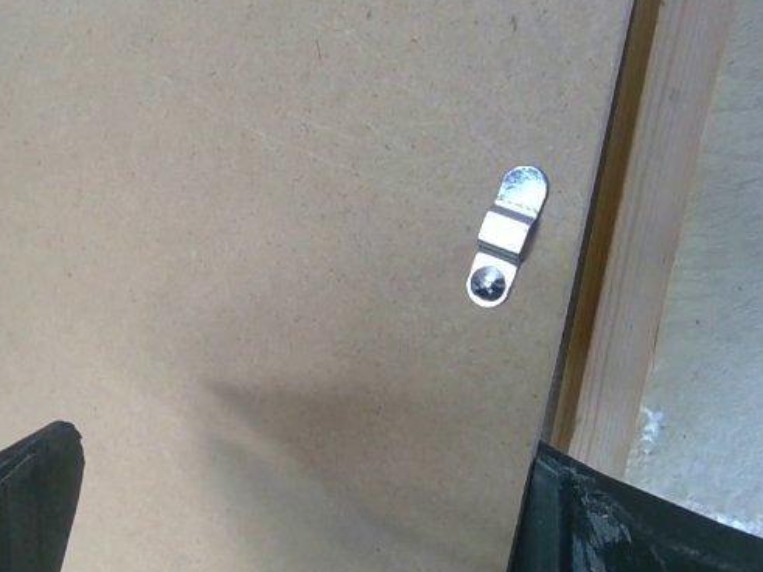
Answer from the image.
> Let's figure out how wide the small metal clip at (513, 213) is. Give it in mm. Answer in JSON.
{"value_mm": 14}
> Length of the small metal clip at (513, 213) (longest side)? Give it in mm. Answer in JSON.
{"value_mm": 42}
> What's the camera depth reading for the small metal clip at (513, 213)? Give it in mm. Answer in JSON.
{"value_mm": 193}
